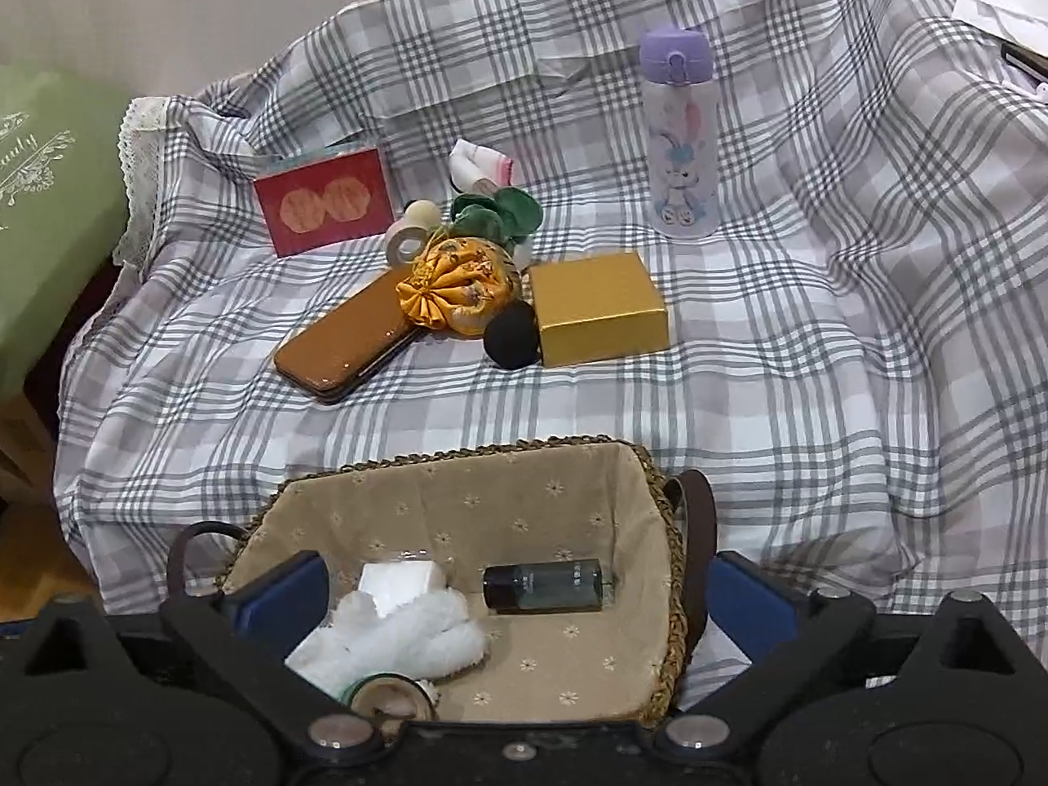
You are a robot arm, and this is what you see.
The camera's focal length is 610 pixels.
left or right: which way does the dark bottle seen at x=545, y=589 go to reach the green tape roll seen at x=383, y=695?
Left
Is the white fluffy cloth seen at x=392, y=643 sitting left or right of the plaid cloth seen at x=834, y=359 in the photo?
Left
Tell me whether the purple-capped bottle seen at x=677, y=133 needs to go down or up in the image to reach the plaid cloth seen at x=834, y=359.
Down
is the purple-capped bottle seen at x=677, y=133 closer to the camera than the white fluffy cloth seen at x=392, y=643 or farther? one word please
Farther
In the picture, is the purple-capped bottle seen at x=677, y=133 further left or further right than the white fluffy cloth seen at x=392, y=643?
Right
